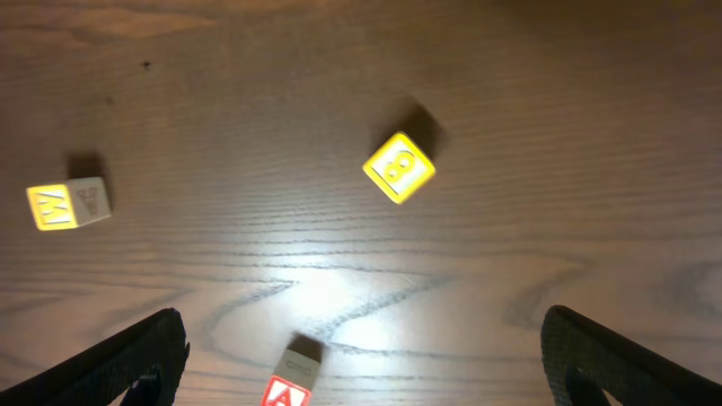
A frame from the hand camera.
left or right for the block at (69, 204) left
Along the approach direction, how far must the gripper still advance to reach the block at (69, 204) (m)? Round it. 0.14
